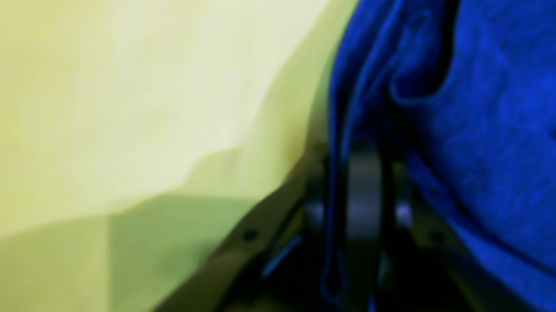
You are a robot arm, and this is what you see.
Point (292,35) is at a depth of 12.1 centimetres.
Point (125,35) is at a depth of 11.1 centimetres.
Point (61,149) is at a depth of 11.2 centimetres.
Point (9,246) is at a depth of 11.4 centimetres.
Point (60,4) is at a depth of 10.7 centimetres.
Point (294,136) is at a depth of 12.6 centimetres.
